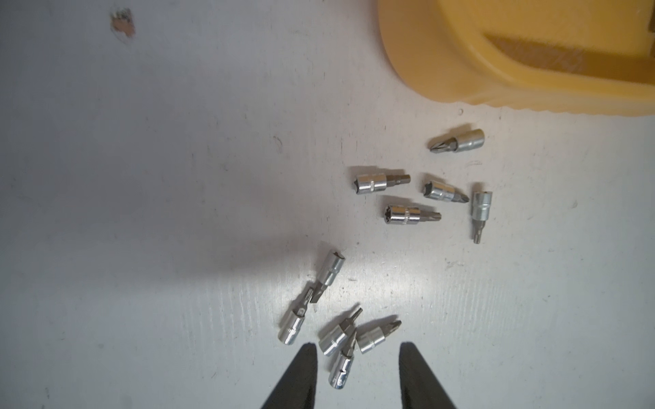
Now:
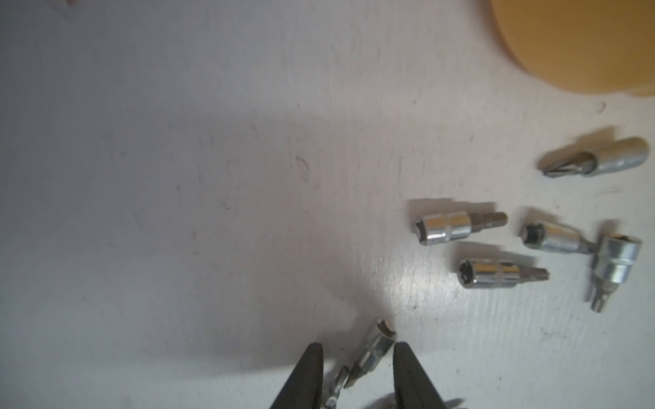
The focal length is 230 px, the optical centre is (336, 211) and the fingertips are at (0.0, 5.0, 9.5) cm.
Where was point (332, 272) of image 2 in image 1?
[300, 217]
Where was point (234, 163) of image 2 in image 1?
[232, 139]
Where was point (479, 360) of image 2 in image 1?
[405, 283]
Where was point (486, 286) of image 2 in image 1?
[399, 222]
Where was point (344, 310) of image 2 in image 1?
[308, 245]
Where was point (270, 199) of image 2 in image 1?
[256, 164]
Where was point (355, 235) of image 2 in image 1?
[314, 190]
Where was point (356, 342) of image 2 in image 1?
[318, 270]
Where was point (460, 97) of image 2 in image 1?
[375, 103]
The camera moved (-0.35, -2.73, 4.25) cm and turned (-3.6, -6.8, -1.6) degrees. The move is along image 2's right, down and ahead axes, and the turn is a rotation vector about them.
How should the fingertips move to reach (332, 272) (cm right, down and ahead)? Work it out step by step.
Same point in image 1: (300, 217)
Lens distortion: small
Corrected for the turn = (300, 217) rotated by (3.6, 6.8, 1.6) degrees = (328, 202)
Disparity in y = 202 - 272 = -70 px
Pixels from centre = 202 - 211 = -9 px
Depth = (focal length × move down - pixels from centre × move ahead) / disparity = (230 × (-2.73) - (-9) × 4.25) / (-70) = (-627.9 - (-38.25)) / (-70) = -589.65 / (-70) = 8.4 cm
Right of the camera = (x - centre x) × depth / focal length = (332 - 336) × 8.4 / 230 = -0.1 cm
Down from the camera = (y - centre y) × depth / focal length = (272 - 211) × 8.4 / 230 = 2.2 cm
Offset = (right, down, depth) - fingertips = (-0.1, 2.2, 8.4) - (0.0, 5.0, 9.5) = (-0.1, -2.8, -1.1) cm
Would closing now pinch that exact spot? no
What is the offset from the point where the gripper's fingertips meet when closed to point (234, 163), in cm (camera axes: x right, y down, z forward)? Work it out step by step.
Same point in image 1: (232, 139)
Lens distortion: small, but non-square pixels can throw off triangulation
Depth by eye ≈ 7.7 cm
Right of the camera = (x - centre x) × depth / focal length = (234 - 336) × 7.7 / 230 = -3.4 cm
Down from the camera = (y - centre y) × depth / focal length = (163 - 211) × 7.7 / 230 = -1.6 cm
Offset = (right, down, depth) - fingertips = (-3.4, -1.6, 7.7) - (0.0, 5.0, 9.5) = (-3.4, -6.6, -1.8) cm
Would closing now pinch that exact spot? no
